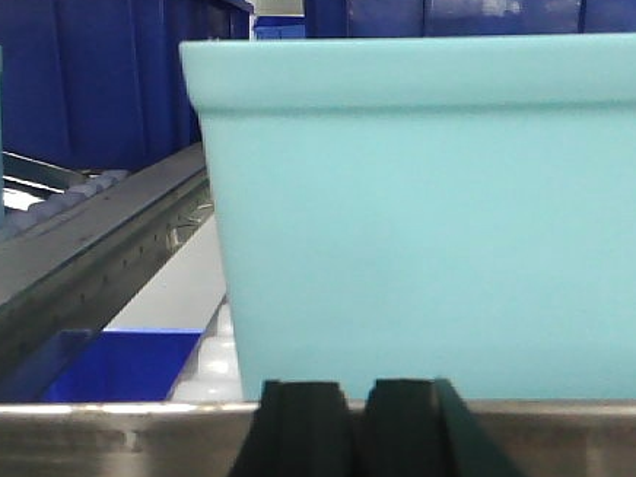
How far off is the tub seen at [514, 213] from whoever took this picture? 203 millimetres
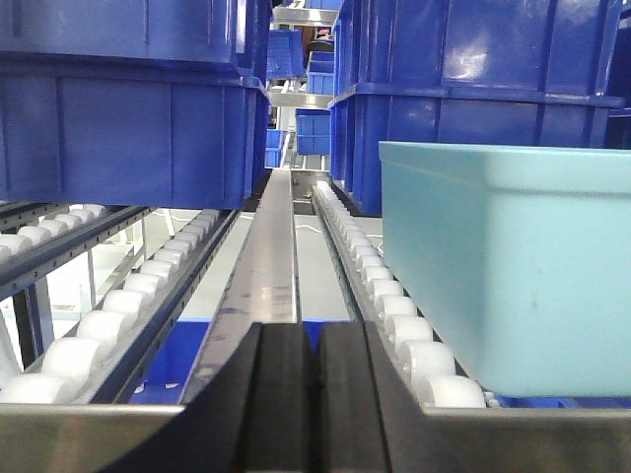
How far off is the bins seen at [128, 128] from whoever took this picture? 589 millimetres
